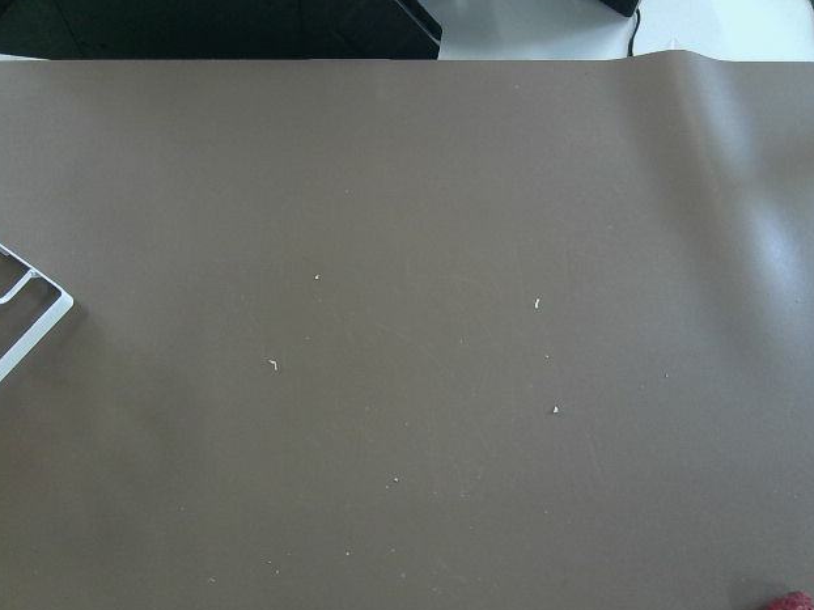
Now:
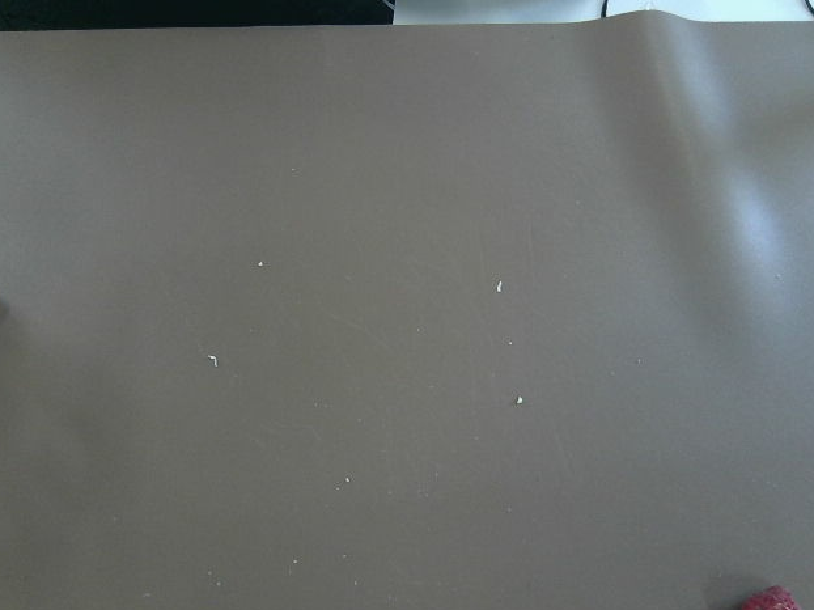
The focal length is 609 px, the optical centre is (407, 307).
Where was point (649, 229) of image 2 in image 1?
[677, 254]
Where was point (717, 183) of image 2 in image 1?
[741, 212]
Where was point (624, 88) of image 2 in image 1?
[653, 122]
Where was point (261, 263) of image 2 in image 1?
[317, 276]
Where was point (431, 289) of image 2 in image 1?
[473, 305]
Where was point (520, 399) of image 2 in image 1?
[556, 409]
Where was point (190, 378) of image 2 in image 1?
[252, 381]
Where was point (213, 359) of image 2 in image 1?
[274, 363]
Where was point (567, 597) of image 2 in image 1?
[599, 595]
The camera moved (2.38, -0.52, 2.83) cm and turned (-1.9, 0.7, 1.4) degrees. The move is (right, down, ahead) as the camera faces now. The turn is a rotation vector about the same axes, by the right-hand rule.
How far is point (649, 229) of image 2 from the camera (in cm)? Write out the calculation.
In image 1: (677, 254)
Lens distortion: small
With the camera's turn undone = (677, 254) rotated by (1.9, -0.7, -1.4) degrees = (667, 227)
Parallax in x = 667 - 649 = 18 px
Pixels from centre = 667 - 407 = 260 px
Depth = (focal length · move right - pixels from centre · move ahead) / parallax = (609 · 2.38 - 260 · 2.83) / 18 = (1449.42 - 735.8) / 18 = 713.62 / 18 = 39.6 cm
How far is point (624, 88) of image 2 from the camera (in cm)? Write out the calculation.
In image 1: (653, 122)
Lens distortion: small
With the camera's turn undone = (653, 122) rotated by (1.9, -0.7, -1.4) degrees = (642, 95)
Parallax in x = 642 - 624 = 18 px
Pixels from centre = 642 - 407 = 235 px
Depth = (focal length · move right - pixels from centre · move ahead) / parallax = (609 · 2.38 - 235 · 2.83) / 18 = (1449.42 - 665.05) / 18 = 784.37 / 18 = 43.6 cm
